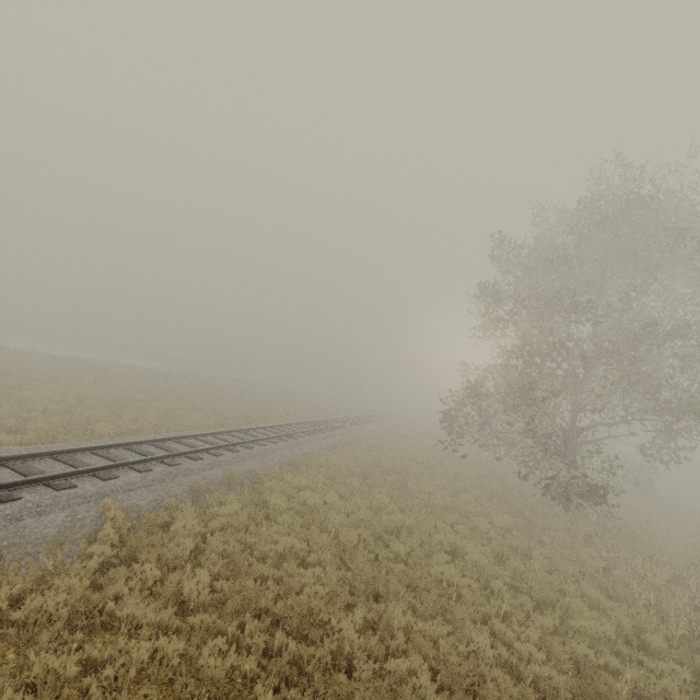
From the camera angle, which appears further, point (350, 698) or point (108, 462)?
point (108, 462)

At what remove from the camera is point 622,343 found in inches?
584

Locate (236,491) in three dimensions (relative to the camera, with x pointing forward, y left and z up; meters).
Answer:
(11.22, 3.63, -4.54)

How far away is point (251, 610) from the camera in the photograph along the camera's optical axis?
6.13m

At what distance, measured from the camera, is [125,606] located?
536 cm

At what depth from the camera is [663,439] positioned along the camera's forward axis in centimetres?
1808

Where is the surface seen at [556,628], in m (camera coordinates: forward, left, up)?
(7.54, -4.44, -6.00)

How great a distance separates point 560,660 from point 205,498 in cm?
888

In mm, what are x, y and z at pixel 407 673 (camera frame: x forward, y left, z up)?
(5457, -895, -5039)

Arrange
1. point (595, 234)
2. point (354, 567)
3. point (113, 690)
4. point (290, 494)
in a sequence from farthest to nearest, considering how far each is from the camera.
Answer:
1. point (595, 234)
2. point (290, 494)
3. point (354, 567)
4. point (113, 690)

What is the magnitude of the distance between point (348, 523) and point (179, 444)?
23.7 ft

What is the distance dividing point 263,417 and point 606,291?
21445mm

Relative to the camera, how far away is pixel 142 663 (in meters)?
4.93

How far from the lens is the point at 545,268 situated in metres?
17.6

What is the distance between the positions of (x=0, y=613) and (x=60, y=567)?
152cm

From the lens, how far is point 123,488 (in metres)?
8.86

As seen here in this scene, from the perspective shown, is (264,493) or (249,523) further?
(264,493)

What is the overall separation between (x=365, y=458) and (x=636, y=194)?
16399 mm

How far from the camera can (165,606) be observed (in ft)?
19.3

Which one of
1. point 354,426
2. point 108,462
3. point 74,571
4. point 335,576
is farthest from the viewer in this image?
point 354,426

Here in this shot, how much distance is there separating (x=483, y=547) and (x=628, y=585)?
4.22 m

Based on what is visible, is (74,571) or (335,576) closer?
(74,571)

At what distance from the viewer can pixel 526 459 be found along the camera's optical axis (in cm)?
1561
